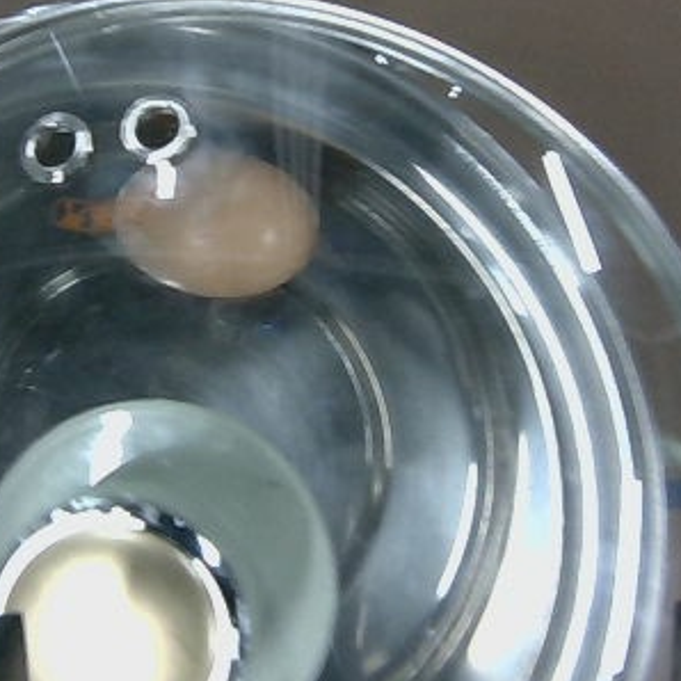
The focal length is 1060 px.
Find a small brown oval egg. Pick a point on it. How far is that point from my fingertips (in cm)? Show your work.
Where the fingertips would meet: pixel (343, 636), depth ≈ 16.0 cm
Small brown oval egg: pixel (220, 225), depth ≈ 29.4 cm
Forward = object depth − fingertip depth = 29.4 − 16.0 = 13.4 cm
Right of the fingertips ≈ -2.5 cm
Down from the fingertips ≈ -6.4 cm
Total distance = √(forward² + right² + down²) = √(13.4² + (-2.5)² + (-6.4)²) = 15.1 cm
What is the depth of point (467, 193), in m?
0.25
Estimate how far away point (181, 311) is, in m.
0.32
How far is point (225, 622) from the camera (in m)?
0.17
